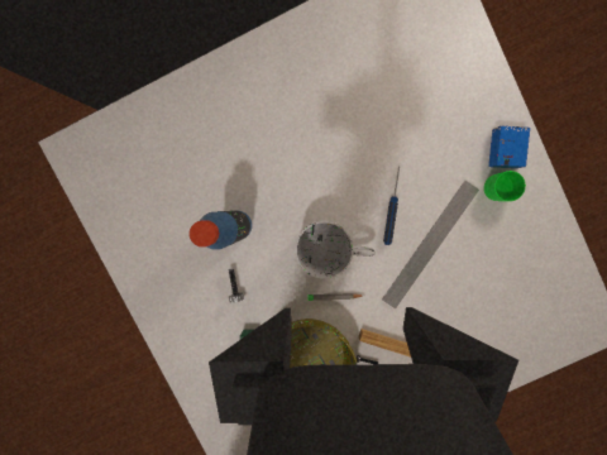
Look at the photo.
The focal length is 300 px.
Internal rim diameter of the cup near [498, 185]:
4.3 centimeters
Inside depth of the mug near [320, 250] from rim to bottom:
6.4 centimeters
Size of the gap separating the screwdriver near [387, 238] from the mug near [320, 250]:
3.1 centimeters
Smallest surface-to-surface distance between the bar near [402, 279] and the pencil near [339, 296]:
2.9 centimeters
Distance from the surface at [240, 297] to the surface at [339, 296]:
15.9 centimeters
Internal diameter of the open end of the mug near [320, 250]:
7.7 centimeters
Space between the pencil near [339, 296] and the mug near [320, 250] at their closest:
4.3 centimeters
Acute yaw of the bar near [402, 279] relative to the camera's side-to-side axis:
57°
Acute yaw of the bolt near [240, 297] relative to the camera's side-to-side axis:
80°
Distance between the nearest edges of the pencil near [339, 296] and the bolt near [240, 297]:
10.3 centimeters
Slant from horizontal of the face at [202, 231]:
0°
